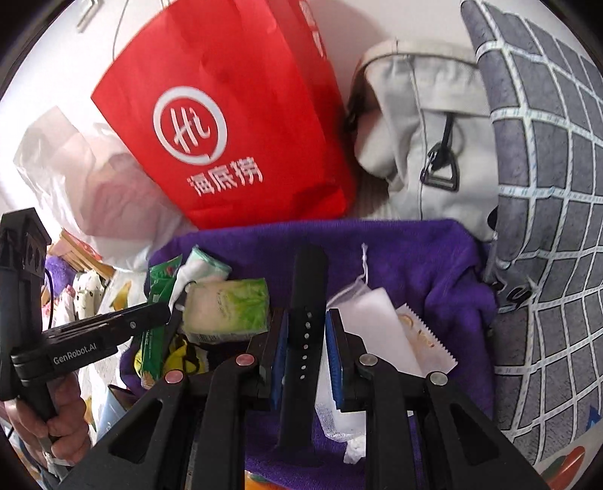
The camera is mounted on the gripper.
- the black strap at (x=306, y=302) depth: 127 mm
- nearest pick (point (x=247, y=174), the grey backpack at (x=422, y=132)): the grey backpack at (x=422, y=132)
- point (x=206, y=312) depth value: 177 mm
